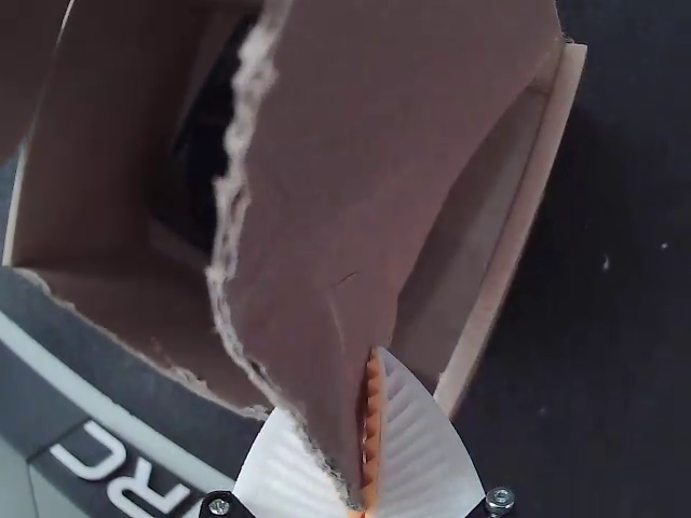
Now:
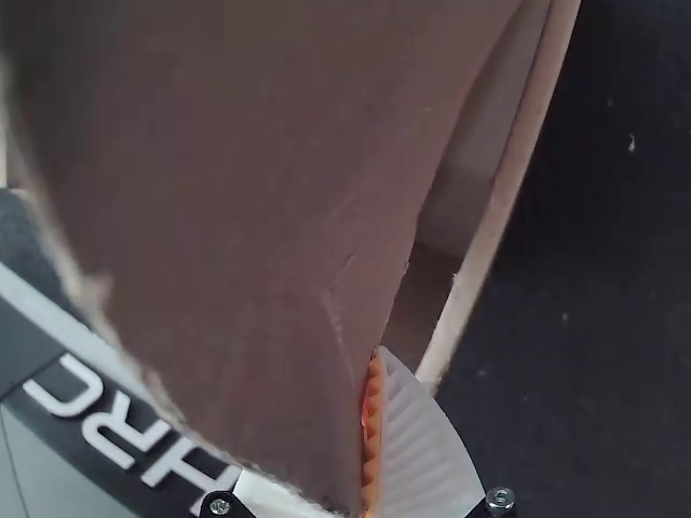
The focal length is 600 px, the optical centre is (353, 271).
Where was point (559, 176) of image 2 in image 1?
[541, 292]
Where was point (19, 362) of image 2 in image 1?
[45, 425]
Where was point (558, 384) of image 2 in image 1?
[538, 467]
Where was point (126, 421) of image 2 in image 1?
[149, 485]
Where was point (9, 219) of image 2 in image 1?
[33, 293]
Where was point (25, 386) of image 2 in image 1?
[52, 450]
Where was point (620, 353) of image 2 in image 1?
[593, 441]
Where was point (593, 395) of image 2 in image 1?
[569, 476]
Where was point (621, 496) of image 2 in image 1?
out of view
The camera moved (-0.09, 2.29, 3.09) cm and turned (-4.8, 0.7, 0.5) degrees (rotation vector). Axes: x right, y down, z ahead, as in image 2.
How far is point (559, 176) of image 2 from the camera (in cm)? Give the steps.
Same point in image 1: (541, 292)
Lens distortion: too large to triangulate
Estimated depth ≈ 20.2 cm
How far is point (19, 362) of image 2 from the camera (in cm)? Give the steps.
Same point in image 1: (45, 425)
Lens distortion: too large to triangulate
Estimated depth ≈ 34.9 cm
